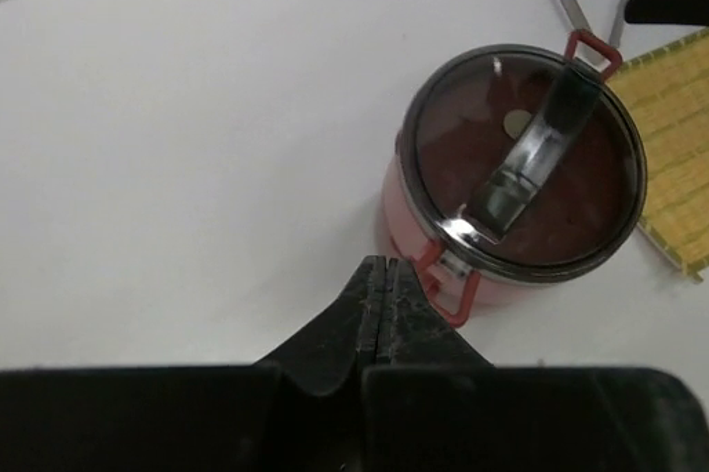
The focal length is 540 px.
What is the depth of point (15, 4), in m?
0.47
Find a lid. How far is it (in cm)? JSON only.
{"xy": [551, 200], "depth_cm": 31.2}
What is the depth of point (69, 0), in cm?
47.5
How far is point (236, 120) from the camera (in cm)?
46.4
